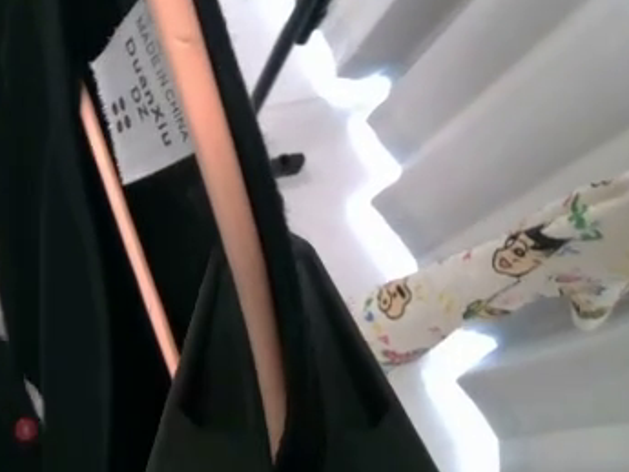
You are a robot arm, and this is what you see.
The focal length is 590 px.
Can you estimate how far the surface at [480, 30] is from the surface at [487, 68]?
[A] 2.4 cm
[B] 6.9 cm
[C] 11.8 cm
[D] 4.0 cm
B

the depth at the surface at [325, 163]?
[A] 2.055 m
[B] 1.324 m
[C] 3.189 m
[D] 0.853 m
B

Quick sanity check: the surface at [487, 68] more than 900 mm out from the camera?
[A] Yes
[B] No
A

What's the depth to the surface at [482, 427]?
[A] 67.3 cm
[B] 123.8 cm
B

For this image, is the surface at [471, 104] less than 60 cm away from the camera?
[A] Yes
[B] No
B

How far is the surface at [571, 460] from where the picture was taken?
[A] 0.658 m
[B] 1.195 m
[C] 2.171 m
B

